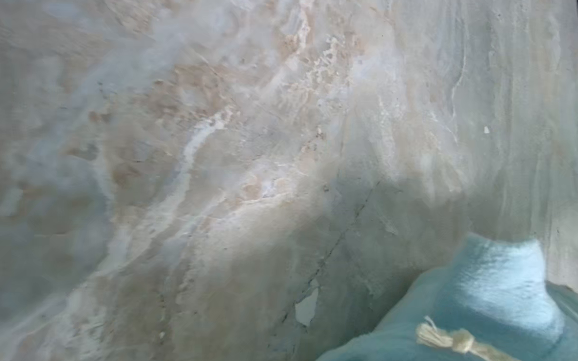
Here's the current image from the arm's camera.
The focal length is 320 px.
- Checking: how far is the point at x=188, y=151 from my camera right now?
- 0.16 m from the camera.
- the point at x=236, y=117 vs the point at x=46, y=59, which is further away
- It would be the point at x=236, y=117.
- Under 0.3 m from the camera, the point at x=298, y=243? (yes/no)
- Yes
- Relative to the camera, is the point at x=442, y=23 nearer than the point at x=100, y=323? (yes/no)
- No
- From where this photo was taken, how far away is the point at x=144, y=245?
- Approximately 0.14 m.
